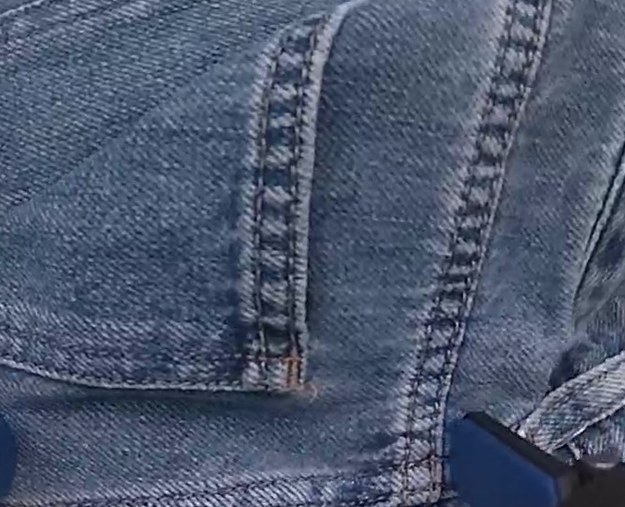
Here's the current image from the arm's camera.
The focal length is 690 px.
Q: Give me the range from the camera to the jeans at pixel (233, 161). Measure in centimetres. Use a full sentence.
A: From the viewpoint of this photo, the jeans at pixel (233, 161) is 12.2 centimetres away.
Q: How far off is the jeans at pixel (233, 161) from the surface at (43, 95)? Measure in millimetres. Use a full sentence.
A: The jeans at pixel (233, 161) lies at a distance from the surface at (43, 95) of about 47 millimetres.
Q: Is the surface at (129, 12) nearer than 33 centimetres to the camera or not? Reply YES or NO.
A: YES
